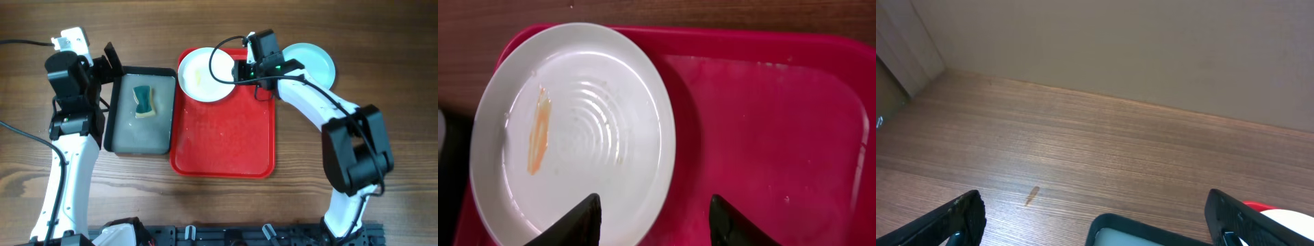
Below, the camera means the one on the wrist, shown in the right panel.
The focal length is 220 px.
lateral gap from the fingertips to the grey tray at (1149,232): 7.3 cm to the right
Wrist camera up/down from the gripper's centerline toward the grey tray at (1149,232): down
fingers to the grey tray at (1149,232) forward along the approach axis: 13.1 cm
